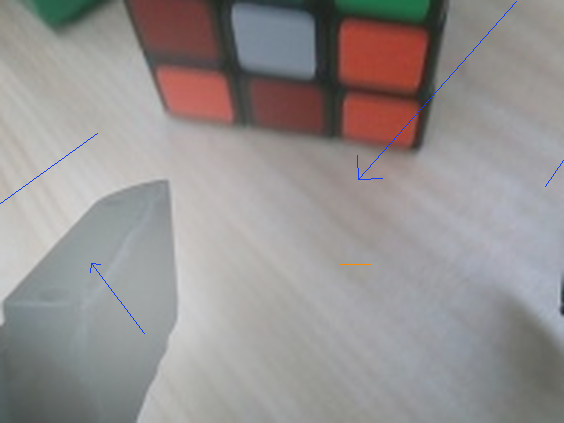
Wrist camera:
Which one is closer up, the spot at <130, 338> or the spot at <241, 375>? spot at <130, 338>
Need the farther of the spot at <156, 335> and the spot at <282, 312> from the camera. spot at <282, 312>
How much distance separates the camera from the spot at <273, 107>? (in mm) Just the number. 125
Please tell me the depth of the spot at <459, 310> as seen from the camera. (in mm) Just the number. 113
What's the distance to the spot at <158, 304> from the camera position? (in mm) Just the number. 85
